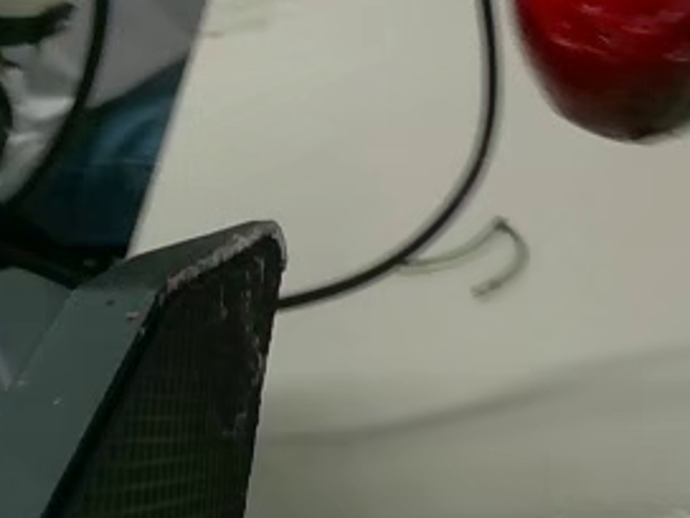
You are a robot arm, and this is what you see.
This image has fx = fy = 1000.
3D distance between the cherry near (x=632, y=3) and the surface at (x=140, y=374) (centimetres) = 5.5
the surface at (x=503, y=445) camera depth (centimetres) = 34.3
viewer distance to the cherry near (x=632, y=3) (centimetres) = 9.0
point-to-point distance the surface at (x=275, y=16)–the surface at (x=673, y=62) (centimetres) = 55.9
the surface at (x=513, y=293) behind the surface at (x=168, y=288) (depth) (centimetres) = 31.2
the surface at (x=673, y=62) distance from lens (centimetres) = 9.1
